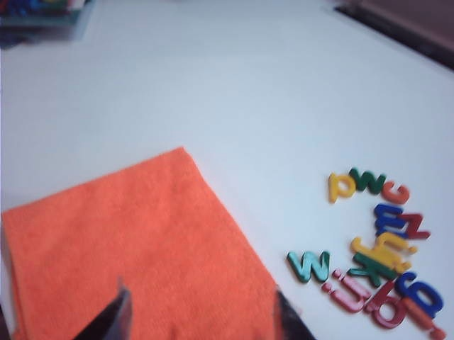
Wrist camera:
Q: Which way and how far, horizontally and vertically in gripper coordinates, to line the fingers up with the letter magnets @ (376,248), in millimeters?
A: right 121 mm and down 105 mm
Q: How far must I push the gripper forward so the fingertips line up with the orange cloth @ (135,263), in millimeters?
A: about 97 mm
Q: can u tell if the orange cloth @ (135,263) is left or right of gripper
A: left
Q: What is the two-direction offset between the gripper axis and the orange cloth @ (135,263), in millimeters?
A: left 60 mm and down 94 mm
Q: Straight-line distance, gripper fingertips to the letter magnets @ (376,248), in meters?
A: about 0.203 m
